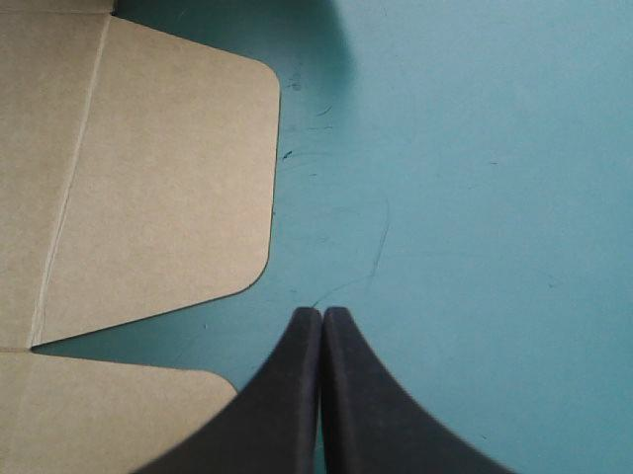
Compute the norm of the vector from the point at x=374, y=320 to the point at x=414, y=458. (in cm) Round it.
Approximately 15 centimetres.

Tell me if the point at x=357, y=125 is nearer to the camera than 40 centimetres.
Yes.

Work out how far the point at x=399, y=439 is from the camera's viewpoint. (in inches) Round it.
Approximately 3 inches.

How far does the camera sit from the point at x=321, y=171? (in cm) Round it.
Approximately 23 centimetres.

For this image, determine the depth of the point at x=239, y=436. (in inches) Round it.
Approximately 3 inches.

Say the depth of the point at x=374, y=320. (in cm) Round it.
Approximately 21 centimetres.

